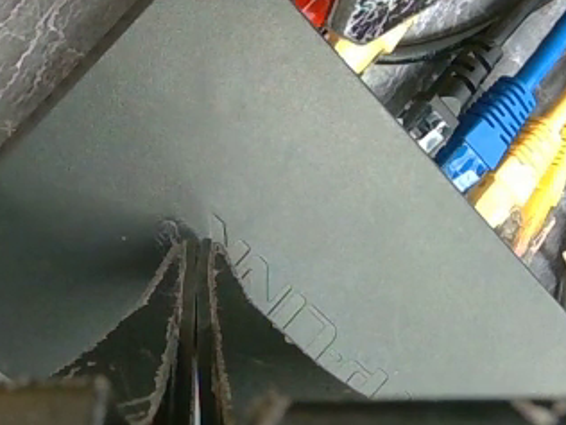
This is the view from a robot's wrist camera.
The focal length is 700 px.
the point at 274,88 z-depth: 15 cm.
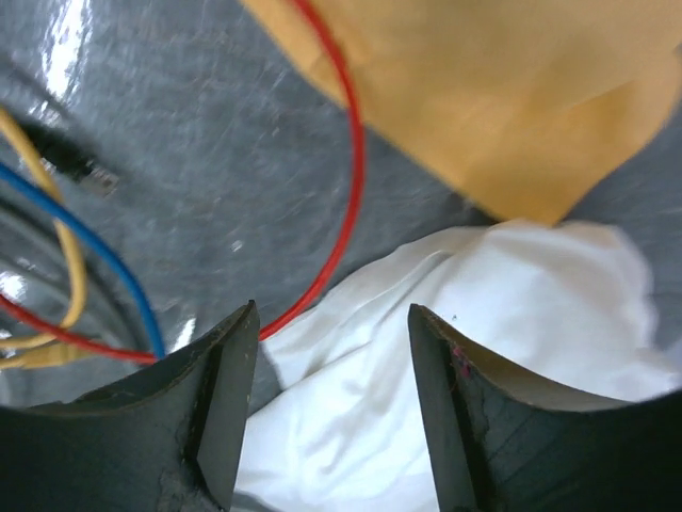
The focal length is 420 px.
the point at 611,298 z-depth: 21 cm.
